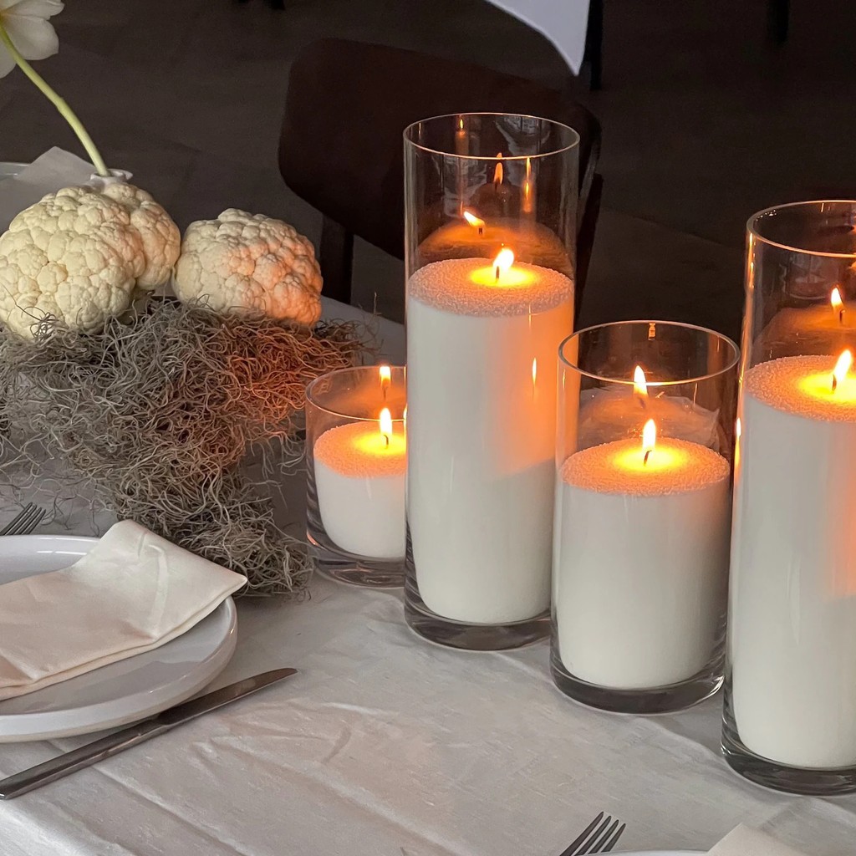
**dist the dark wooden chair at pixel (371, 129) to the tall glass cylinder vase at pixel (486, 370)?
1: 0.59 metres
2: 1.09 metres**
2

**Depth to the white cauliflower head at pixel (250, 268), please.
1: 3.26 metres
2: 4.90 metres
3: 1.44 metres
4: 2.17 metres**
3

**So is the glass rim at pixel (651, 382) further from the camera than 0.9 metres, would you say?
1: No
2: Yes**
2

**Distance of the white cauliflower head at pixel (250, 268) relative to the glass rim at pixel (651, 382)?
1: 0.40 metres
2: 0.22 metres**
1

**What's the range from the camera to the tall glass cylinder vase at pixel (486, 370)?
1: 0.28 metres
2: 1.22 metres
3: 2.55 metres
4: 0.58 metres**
2

